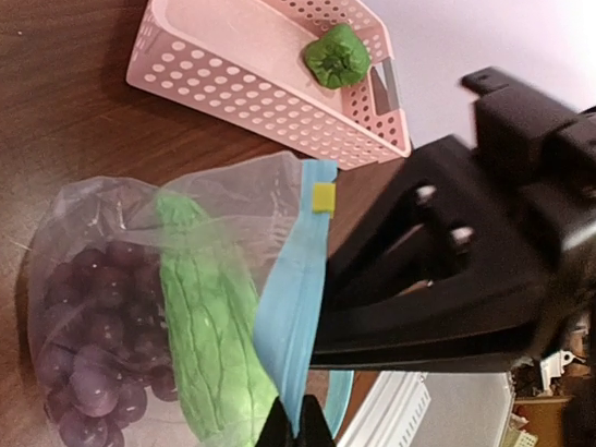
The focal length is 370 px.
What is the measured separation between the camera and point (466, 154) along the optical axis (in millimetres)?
111

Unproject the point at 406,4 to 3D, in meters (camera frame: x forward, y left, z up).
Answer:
(0.516, -0.182, 0.361)

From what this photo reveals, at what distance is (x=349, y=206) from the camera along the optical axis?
42.4cm

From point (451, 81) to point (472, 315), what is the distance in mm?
566

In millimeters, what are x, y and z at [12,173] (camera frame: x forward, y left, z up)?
(184, 182, 31)

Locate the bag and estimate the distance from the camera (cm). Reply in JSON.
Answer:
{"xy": [97, 220], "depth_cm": 20.9}

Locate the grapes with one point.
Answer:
(86, 329)

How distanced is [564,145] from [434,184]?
43 millimetres

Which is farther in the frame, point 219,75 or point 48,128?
point 219,75

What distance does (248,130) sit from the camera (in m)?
0.337

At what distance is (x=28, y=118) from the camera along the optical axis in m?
0.195

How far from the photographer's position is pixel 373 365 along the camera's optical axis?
0.110 meters

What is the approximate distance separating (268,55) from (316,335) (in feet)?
1.159

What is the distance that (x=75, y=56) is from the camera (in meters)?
0.225

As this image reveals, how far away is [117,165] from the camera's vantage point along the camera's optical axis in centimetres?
23.9

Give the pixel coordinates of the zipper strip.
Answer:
(293, 297)

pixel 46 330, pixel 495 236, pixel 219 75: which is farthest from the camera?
pixel 219 75

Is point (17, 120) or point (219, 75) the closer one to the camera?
point (17, 120)

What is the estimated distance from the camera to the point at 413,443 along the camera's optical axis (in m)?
0.423

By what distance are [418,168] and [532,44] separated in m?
0.528
